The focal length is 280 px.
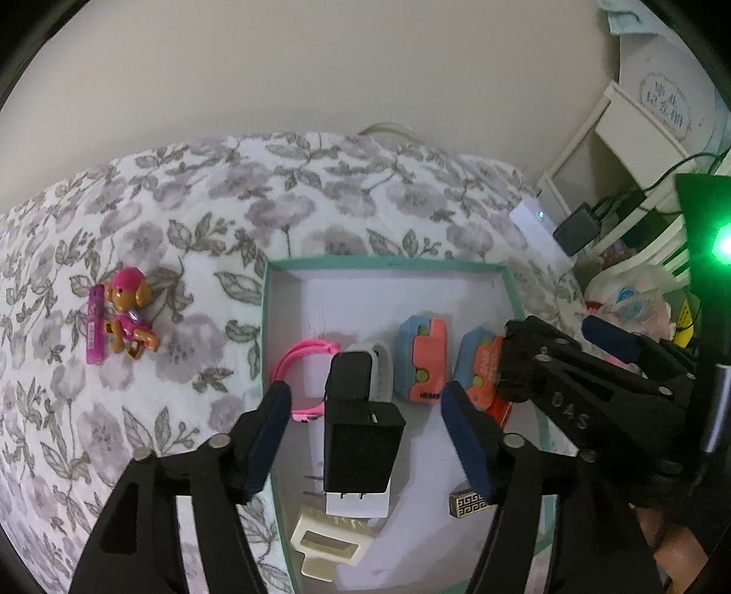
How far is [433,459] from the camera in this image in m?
0.20

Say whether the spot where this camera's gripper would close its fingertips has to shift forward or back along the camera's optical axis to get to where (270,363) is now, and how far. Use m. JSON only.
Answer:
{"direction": "forward", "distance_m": 0.064}

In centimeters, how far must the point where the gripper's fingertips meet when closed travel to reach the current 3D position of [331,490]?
6.9

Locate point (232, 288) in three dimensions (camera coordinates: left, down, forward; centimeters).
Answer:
(11.5, -2.3, 22.5)

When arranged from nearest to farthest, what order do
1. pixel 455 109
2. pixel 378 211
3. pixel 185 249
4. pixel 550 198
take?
pixel 185 249 < pixel 378 211 < pixel 455 109 < pixel 550 198

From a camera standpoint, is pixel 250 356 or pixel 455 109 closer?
pixel 250 356

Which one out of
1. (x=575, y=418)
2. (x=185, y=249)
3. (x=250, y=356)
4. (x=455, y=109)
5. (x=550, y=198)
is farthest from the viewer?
(x=550, y=198)

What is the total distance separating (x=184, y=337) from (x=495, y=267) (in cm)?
29.7

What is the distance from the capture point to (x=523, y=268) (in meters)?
0.31

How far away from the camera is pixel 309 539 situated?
0.14 metres

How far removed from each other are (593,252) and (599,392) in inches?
17.27

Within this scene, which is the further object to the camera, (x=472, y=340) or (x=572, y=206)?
(x=572, y=206)

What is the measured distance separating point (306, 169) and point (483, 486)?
0.34 m

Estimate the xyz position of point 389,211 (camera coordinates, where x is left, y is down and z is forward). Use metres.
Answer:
(-0.027, -0.113, 0.294)

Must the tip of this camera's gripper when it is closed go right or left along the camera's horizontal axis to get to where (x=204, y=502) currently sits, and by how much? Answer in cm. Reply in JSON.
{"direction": "left", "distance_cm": 3.9}

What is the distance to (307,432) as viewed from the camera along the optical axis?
192 millimetres

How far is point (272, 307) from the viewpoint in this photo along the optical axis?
21.4 cm

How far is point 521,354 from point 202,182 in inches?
14.83

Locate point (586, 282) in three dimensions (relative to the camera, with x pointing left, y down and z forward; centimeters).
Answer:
(-41.7, -6.1, 40.3)

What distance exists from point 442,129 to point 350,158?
18.2cm

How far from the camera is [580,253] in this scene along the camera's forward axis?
382 mm

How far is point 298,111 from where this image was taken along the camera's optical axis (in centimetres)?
31.9

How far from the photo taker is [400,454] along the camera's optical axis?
198mm

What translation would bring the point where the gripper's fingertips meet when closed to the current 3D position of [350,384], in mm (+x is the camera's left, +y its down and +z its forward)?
(8, 9, 40)

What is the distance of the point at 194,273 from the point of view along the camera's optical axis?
222 mm

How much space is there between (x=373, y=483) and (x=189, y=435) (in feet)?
0.47

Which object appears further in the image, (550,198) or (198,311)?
(550,198)
